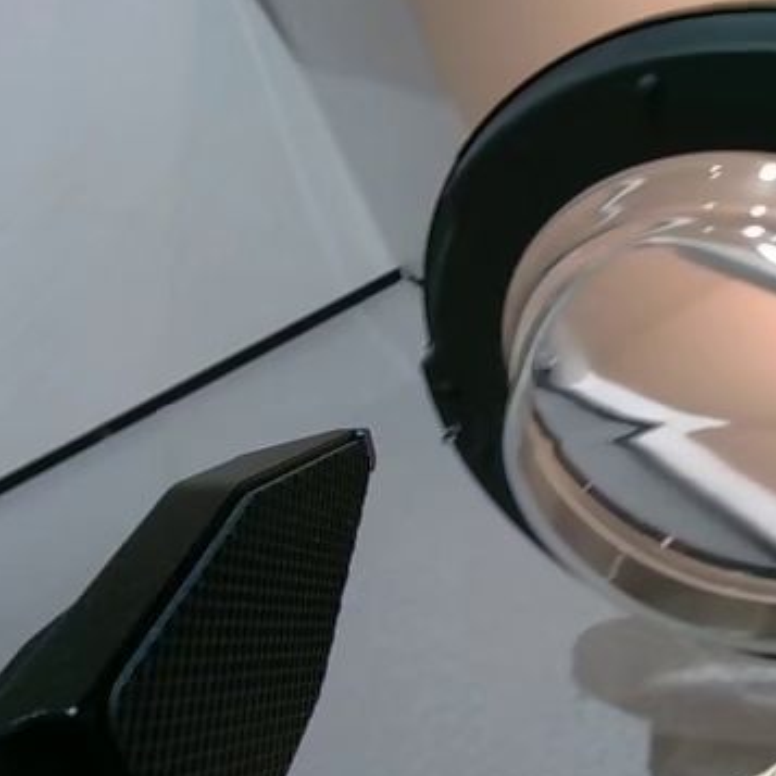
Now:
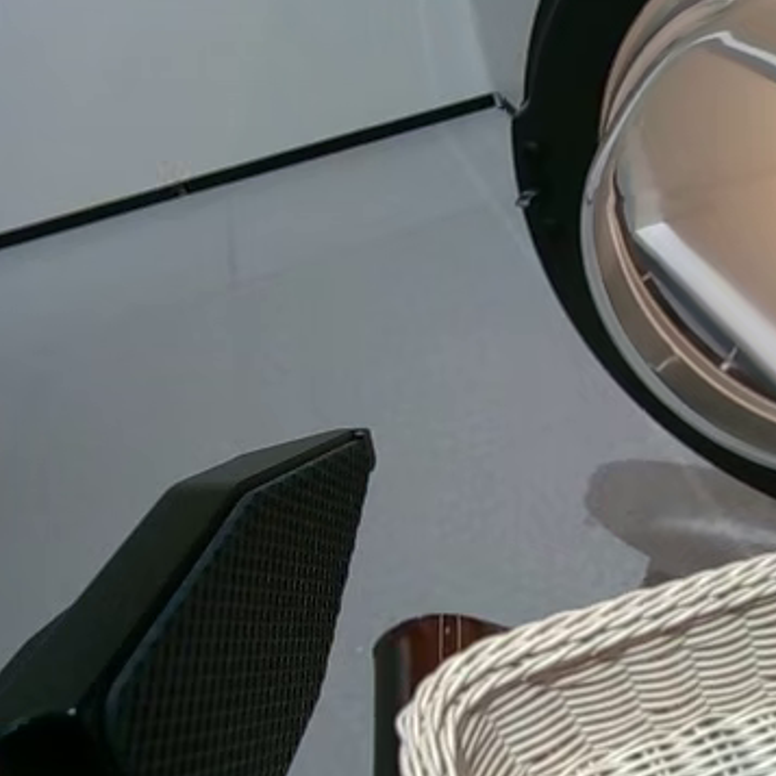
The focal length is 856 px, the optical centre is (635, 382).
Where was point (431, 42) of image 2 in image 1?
[332, 232]
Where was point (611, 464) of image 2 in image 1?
[591, 629]
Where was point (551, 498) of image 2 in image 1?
[538, 680]
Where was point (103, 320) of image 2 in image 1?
[48, 586]
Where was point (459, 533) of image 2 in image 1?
[454, 739]
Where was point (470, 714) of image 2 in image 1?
out of view
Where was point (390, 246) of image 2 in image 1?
hidden
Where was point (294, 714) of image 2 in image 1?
on the gripper
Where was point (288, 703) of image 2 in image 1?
on the gripper
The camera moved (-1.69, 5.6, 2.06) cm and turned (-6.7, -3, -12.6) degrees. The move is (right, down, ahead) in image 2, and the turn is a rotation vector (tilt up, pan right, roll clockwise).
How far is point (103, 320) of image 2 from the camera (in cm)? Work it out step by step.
In image 1: (48, 586)
Lens distortion: too large to triangulate
Depth ≈ 122.2 cm
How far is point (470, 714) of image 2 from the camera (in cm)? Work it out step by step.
In image 1: out of view, so can't triangulate
Depth ≈ 25.8 cm
